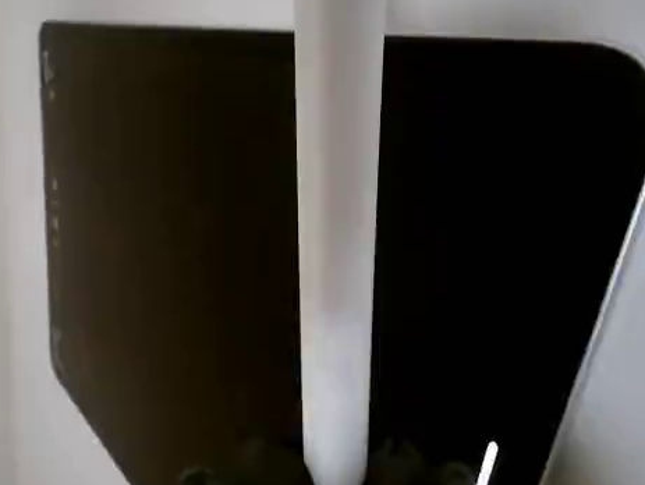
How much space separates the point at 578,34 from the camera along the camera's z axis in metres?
0.073

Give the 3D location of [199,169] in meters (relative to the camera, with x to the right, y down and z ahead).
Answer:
(-0.037, -0.023, 0.145)

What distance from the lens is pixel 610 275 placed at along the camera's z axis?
0.073 meters

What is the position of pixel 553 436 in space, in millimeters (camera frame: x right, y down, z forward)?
(36, 30, 81)

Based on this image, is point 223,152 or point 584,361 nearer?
point 584,361

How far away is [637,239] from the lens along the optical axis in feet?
0.235

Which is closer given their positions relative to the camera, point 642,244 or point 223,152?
point 642,244

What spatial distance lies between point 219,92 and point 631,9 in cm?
9.5

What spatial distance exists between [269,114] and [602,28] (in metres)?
0.070

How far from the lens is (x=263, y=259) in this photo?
12.9 centimetres

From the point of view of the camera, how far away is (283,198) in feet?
0.392

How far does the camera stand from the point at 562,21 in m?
0.075

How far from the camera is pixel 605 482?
78mm

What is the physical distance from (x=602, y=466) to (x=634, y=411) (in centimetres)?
1.1

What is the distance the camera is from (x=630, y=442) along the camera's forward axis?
0.075m

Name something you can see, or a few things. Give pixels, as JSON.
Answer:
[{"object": "ipad", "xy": [167, 250]}, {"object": "apple pencil", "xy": [340, 222]}]
